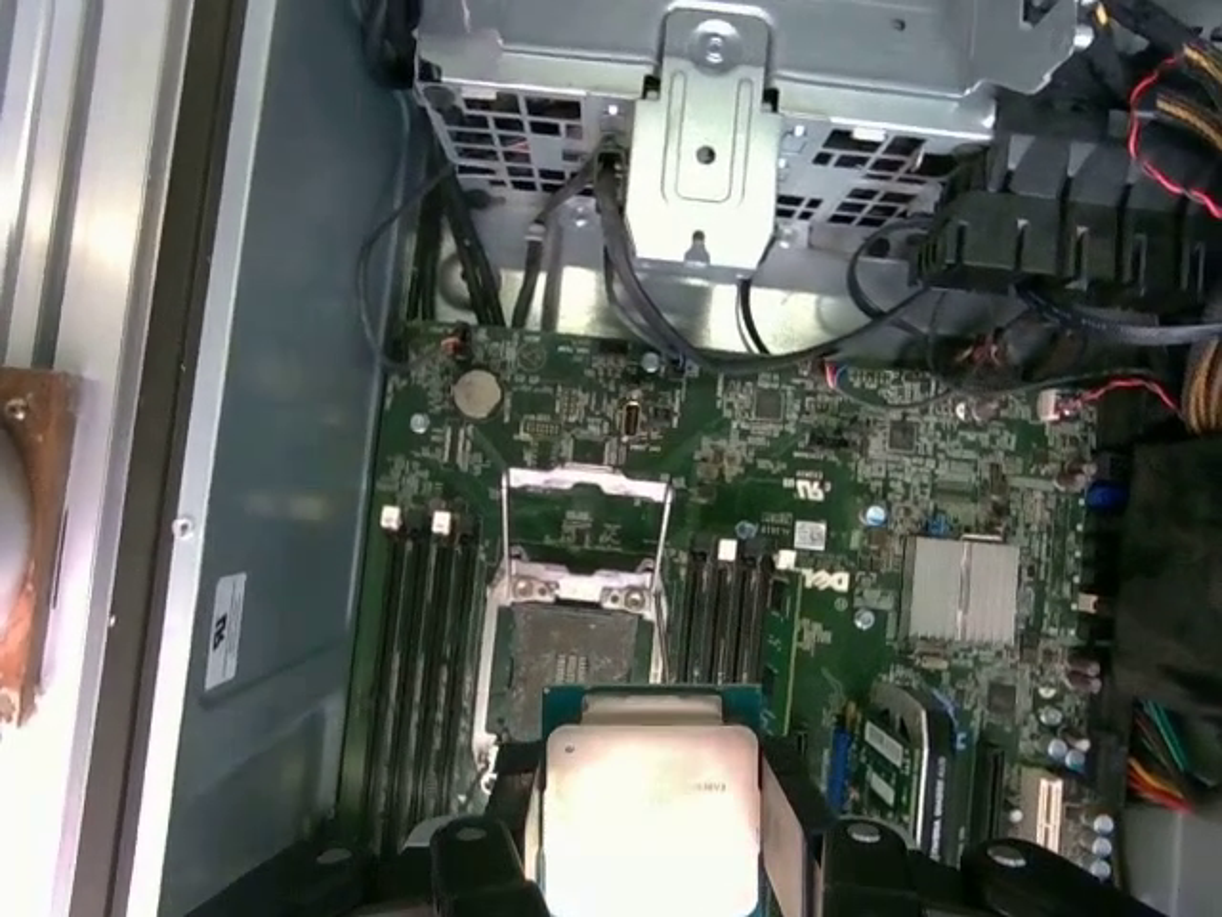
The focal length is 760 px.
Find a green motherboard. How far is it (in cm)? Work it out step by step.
Location: (816, 545)
Edge pixels: (364, 585), (1078, 599)
Apparent span = √((1078 − 364)² + (599 − 585)²) = 714 px
Real span ≈ 30.1 cm
Depth = focal length × real span ÷ apparent span = 760 × 30.1 ÷ 714 = 32.0 cm
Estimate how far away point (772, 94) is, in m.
0.25
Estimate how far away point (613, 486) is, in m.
0.27
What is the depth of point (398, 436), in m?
0.32
